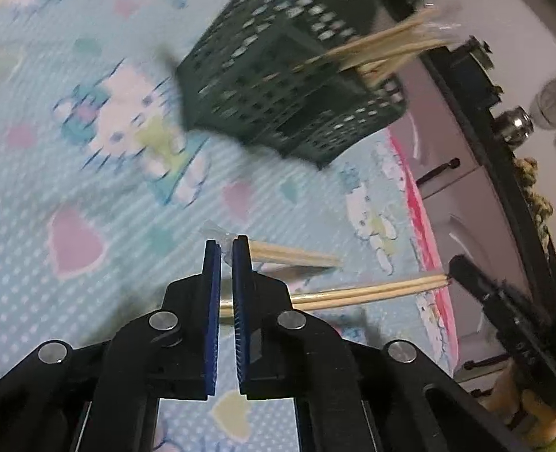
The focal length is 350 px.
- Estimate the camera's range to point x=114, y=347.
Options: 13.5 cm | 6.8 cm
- 6.8 cm
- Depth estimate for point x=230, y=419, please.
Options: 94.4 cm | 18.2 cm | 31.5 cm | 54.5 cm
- 18.2 cm
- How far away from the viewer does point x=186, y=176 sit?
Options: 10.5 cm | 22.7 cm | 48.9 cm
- 22.7 cm
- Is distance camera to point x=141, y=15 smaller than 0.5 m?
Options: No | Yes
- Yes
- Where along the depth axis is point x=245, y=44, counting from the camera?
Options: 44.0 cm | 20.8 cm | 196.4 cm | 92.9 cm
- 20.8 cm
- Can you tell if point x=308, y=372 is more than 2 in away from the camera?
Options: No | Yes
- Yes
